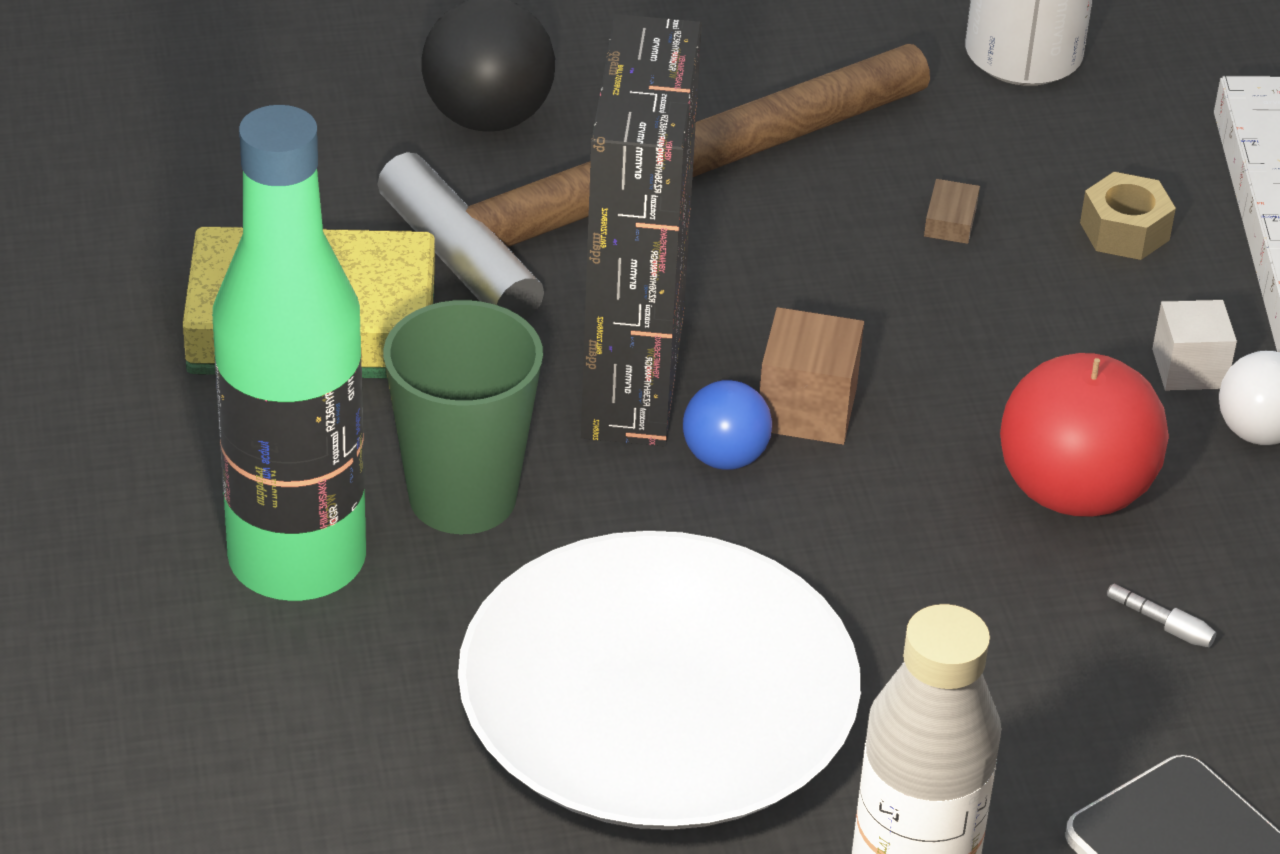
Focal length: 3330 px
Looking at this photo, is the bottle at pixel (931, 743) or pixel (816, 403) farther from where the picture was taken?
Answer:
pixel (816, 403)
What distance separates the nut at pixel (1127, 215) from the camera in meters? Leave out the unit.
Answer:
1.61
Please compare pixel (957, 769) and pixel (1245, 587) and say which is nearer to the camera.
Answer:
pixel (957, 769)
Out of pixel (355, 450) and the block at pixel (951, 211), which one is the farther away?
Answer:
block at pixel (951, 211)
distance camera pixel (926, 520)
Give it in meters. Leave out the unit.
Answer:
1.48
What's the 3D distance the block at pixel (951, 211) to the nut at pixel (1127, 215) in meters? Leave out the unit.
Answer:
0.08
